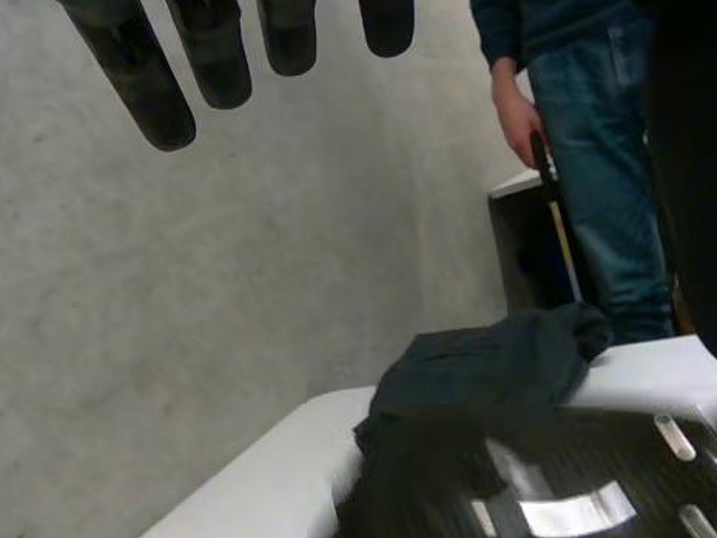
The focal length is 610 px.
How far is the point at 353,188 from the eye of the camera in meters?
1.177

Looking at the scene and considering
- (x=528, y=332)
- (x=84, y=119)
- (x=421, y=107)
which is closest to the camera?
(x=528, y=332)

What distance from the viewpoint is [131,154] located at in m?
0.787

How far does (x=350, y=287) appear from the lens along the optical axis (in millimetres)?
1101

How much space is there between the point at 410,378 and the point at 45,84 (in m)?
0.528

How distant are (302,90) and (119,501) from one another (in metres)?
0.743

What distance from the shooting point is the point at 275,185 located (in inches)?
39.12

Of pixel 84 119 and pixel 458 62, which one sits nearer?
pixel 84 119

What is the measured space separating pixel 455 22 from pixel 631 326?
1107 mm

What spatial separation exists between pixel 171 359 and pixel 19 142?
0.966 feet

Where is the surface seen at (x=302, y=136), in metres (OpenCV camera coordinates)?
(-0.096, -0.233, 1.081)

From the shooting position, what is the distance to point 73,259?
694 mm

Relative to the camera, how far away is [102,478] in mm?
662

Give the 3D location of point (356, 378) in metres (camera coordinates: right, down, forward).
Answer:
(-0.001, 0.191, 1.056)

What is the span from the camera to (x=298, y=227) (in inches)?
40.18

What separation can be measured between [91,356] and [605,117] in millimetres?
890

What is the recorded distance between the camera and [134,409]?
0.712 meters

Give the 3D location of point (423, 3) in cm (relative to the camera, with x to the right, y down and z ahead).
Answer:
(17.7, -71.9, 164.5)

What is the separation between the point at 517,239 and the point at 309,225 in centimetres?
99.5

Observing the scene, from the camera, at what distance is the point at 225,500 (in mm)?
686

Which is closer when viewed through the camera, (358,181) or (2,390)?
(2,390)

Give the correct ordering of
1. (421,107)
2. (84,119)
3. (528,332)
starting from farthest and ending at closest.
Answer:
(421,107) → (84,119) → (528,332)
